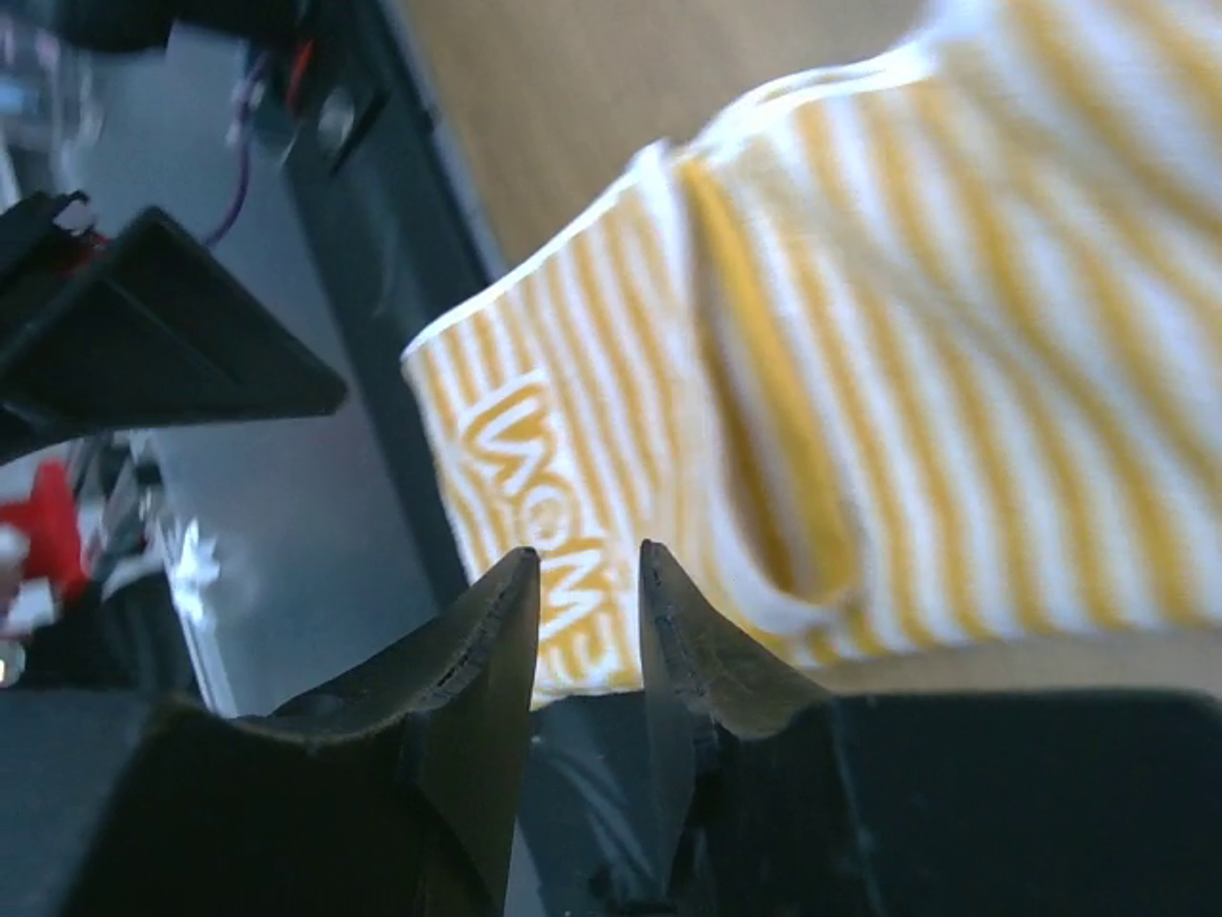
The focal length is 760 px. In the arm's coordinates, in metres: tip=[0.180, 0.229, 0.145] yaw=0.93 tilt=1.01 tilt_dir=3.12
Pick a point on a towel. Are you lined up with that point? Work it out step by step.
Towel: pixel (955, 344)
Where the gripper would land if lowered straight down: (841, 494)
Gap right in the image ≈ 0.033 m
Gap up in the image ≈ 0.043 m
Image right, in the arm's axes = (cos(yaw), sin(yaw)) = (cos(0.93), sin(0.93)) = (0.598, 0.802)
Image up, in the arm's axes = (-sin(yaw), cos(yaw)) = (-0.802, 0.598)
Move = gap right × image right + gap up × image up = 0.033 × (0.598, 0.802) + 0.043 × (-0.802, 0.598) = (-0.015, 0.052) m
Goal = tip + move = (0.180, 0.229) + (-0.015, 0.052) = (0.165, 0.281) m
Length of the move = √((-0.015)² + 0.052²) = 0.054 m
Lined up (within 0.02 m)? 0.054 ≥ 0.02, so no
